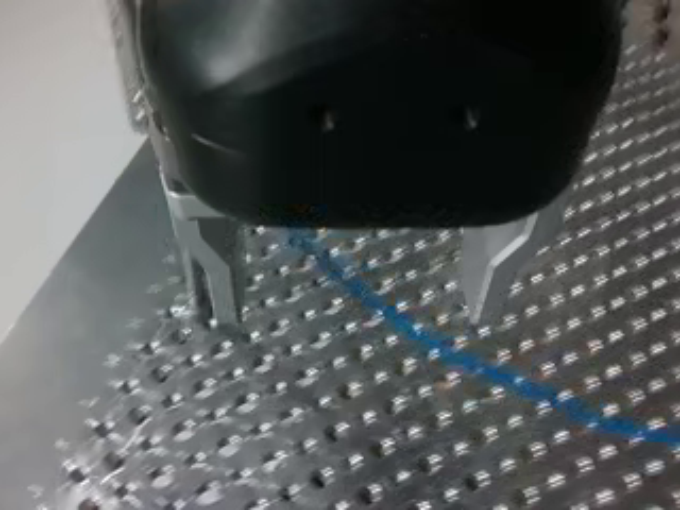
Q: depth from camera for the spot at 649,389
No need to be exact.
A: 12 in
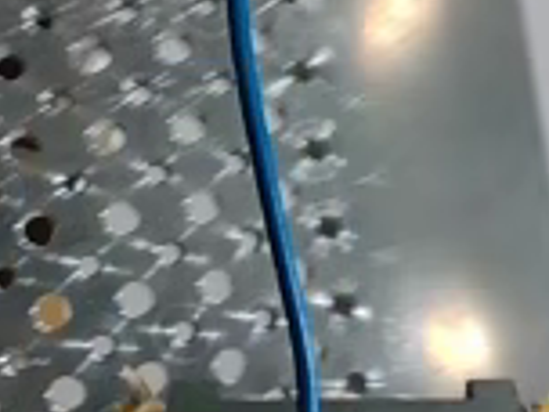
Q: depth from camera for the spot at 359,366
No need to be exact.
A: 11 in
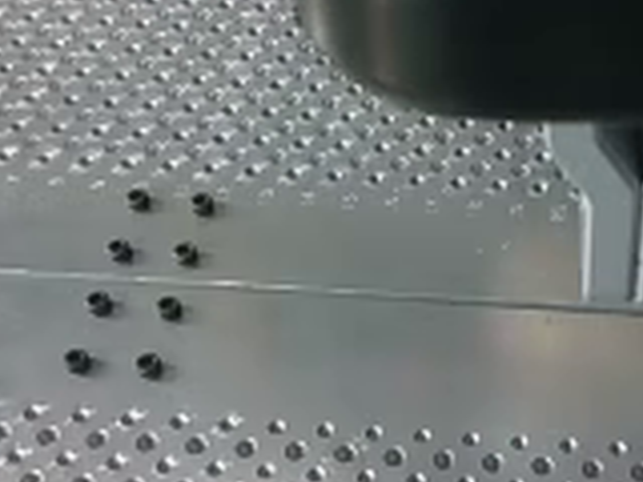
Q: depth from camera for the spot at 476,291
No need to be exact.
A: 21 in
